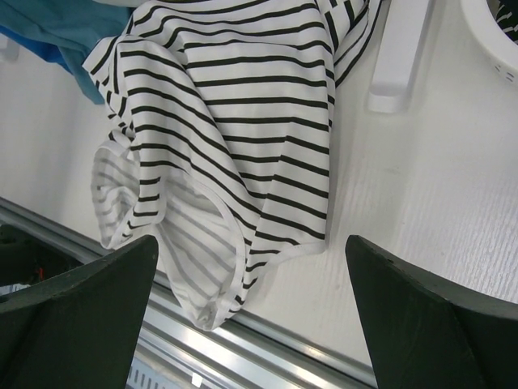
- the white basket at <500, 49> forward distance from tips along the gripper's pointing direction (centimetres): 9.2
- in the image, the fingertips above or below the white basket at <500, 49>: below
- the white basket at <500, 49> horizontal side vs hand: right
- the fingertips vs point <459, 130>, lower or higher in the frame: lower
